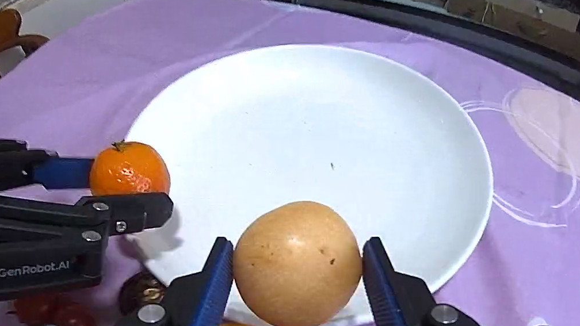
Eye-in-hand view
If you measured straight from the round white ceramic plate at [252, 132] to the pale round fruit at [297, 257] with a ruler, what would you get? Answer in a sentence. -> In the real scene, the round white ceramic plate at [252, 132] and the pale round fruit at [297, 257] are separated by 19 cm, point to point.
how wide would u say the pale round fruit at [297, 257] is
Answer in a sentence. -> The physical width of the pale round fruit at [297, 257] comes out to 4 cm.
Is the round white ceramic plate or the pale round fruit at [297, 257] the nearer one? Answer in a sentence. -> Depth-wise, of the round white ceramic plate and the pale round fruit at [297, 257], the nearer is the pale round fruit.
